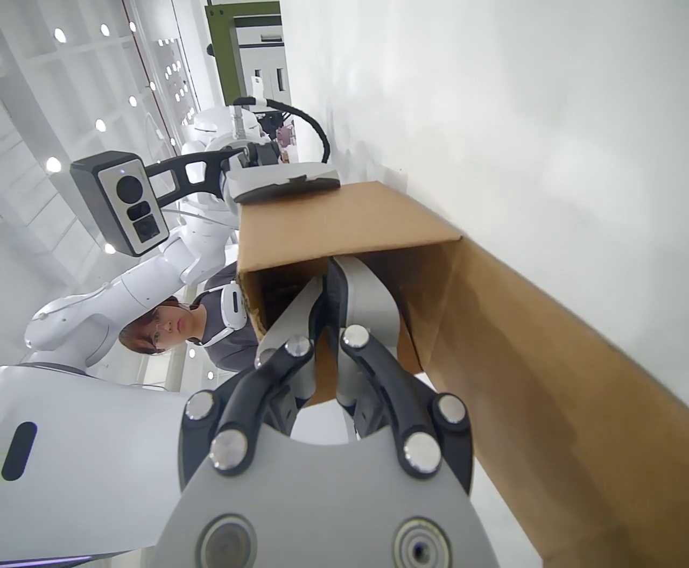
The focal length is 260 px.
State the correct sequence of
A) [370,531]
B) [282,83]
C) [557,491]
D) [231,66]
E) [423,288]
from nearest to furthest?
[370,531] → [557,491] → [423,288] → [231,66] → [282,83]

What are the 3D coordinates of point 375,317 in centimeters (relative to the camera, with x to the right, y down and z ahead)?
(1.4, 1.7, 9.2)

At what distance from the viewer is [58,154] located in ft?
12.727

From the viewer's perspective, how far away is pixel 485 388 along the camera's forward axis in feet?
0.306

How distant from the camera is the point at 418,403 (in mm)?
66

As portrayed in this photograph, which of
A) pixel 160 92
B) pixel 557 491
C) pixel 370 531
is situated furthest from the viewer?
pixel 160 92

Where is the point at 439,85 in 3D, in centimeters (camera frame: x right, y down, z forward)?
(3.7, -6.6, 8.7)

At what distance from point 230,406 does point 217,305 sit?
0.954 m

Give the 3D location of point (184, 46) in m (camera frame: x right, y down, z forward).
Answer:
(-3.302, -4.869, 5.216)

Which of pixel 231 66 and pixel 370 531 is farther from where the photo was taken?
pixel 231 66

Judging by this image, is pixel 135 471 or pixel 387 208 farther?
pixel 135 471

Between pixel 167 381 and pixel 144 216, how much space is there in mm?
4776

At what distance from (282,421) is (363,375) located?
1.14 inches

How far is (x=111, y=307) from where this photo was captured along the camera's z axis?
482mm

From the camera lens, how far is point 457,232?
9.4 centimetres

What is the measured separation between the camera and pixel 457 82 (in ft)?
0.258

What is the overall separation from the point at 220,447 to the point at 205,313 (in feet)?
3.268

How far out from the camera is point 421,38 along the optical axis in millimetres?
91

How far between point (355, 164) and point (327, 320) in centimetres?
14.2

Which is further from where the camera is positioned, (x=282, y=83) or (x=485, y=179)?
(x=282, y=83)

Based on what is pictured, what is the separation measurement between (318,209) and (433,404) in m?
0.091

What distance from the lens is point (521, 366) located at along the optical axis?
2.93 inches

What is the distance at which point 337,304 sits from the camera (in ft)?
0.348
